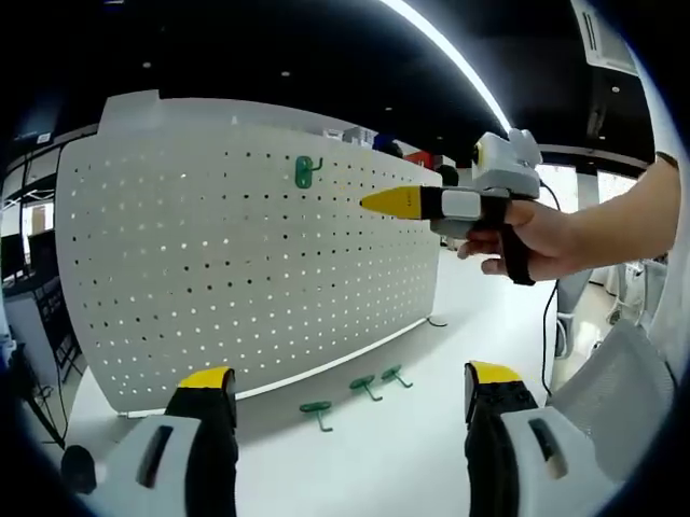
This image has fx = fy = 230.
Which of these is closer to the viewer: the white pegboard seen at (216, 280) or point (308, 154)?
the white pegboard seen at (216, 280)
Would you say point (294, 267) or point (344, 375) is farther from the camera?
point (344, 375)
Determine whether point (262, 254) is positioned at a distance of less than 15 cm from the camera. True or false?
false
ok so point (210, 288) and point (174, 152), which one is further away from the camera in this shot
point (210, 288)
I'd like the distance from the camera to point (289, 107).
244.6 cm
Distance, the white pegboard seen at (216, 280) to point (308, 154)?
20.2 cm
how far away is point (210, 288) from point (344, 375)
25.4 cm
